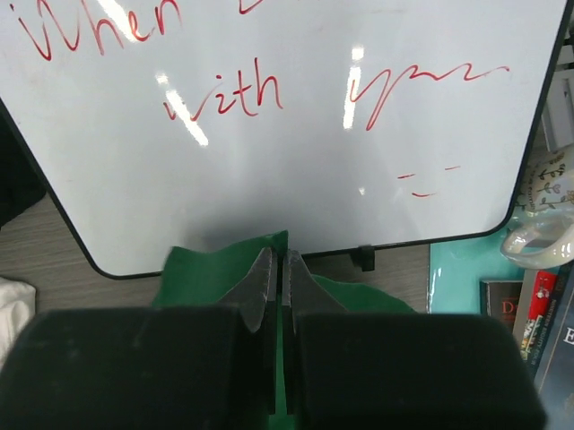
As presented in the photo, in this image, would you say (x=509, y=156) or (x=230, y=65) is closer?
(x=230, y=65)

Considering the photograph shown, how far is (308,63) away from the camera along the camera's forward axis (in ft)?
0.828

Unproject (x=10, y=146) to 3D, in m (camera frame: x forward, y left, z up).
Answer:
(0.372, 0.298, 0.073)

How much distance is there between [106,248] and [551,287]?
0.438 m

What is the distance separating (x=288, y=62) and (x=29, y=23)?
6.81 inches

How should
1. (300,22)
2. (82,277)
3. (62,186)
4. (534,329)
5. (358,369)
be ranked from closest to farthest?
(358,369)
(300,22)
(62,186)
(534,329)
(82,277)

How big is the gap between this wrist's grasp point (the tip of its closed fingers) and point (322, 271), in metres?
0.237

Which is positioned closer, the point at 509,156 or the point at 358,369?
the point at 358,369

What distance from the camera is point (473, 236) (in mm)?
350

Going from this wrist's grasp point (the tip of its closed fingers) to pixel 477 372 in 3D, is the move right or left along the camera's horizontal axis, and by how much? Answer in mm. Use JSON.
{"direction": "right", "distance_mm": 20}

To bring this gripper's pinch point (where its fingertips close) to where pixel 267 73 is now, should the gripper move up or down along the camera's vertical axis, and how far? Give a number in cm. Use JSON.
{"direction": "up", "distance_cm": 12.1}

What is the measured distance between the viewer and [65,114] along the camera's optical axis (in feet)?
0.867

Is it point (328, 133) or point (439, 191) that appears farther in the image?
point (439, 191)

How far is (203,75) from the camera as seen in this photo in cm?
25.3

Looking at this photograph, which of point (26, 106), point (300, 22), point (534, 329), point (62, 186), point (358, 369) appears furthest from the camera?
point (534, 329)

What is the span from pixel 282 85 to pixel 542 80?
0.200 m

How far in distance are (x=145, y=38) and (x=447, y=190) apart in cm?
27.4

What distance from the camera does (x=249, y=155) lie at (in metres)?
0.291

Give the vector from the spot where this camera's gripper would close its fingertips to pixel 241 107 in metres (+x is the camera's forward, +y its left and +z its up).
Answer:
(0.119, 0.033, 0.100)

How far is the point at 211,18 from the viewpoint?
0.233 meters

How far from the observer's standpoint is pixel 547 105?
0.404 m

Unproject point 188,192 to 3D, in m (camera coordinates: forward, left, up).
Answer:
(0.307, 0.087, 0.020)

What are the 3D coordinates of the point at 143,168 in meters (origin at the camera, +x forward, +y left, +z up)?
(0.293, 0.122, 0.038)

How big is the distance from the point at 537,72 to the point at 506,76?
2.4 cm

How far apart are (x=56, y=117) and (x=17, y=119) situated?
29 millimetres

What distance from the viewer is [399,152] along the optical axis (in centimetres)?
29.6

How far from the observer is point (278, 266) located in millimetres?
123
